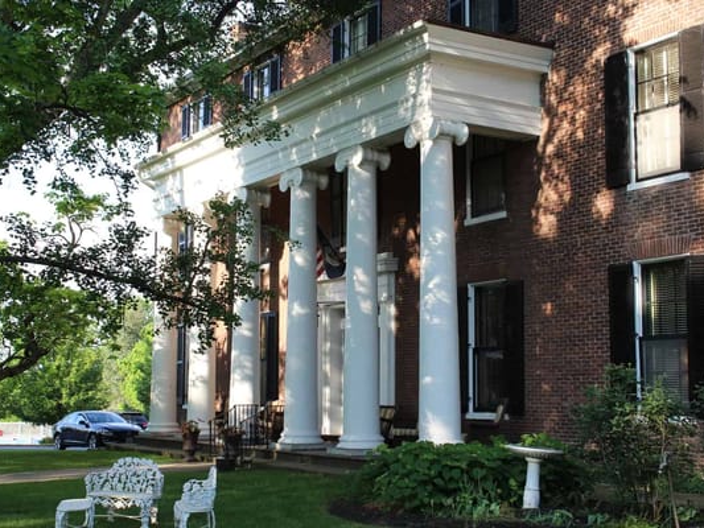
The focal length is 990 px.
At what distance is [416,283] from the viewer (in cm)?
1991

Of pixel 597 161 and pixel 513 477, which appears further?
pixel 597 161

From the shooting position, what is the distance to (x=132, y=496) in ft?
37.3

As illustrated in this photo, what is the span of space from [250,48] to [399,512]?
34.3 feet

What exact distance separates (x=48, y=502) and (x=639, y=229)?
9.62 m

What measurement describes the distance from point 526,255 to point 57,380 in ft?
152

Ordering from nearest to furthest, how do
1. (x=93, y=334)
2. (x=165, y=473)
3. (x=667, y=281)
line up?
1. (x=667, y=281)
2. (x=165, y=473)
3. (x=93, y=334)

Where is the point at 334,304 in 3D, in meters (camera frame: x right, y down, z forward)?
(-0.39, 0.92, 22.69)

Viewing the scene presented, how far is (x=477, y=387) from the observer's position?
17.7m

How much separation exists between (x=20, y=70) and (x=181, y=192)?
15.6m

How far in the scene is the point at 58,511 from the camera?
1041 centimetres

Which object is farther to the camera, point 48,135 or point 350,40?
point 350,40

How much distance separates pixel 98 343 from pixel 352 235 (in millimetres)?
15963

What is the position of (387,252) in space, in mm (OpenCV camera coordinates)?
(737, -232, 20552)

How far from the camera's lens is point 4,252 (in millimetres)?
15218

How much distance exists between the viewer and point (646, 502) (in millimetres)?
10887

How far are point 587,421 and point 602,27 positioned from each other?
755 cm

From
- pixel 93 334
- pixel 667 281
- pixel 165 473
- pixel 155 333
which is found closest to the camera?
pixel 667 281

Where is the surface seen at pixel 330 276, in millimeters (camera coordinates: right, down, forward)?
(-437, 259, 20529)

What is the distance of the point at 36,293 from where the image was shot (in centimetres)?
1739

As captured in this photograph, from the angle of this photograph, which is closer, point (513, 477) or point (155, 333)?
point (513, 477)

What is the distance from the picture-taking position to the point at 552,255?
16.5 metres

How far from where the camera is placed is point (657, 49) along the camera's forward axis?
49.4 feet
